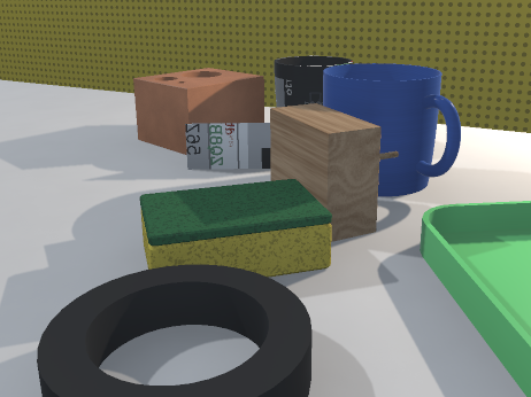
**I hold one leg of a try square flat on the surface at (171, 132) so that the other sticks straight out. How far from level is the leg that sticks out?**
0°

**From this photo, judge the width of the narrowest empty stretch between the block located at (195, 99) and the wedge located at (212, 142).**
1.0 cm

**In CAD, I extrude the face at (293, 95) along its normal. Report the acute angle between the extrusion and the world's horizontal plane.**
3°

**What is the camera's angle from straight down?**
69°

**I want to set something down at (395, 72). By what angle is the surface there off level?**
90°

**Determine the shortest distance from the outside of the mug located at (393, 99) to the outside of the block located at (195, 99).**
12.3 cm

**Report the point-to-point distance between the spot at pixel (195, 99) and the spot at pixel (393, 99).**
20.6 cm

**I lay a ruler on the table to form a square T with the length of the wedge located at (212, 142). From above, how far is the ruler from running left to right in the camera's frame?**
90°

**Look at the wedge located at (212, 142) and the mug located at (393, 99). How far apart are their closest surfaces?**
3.0 cm

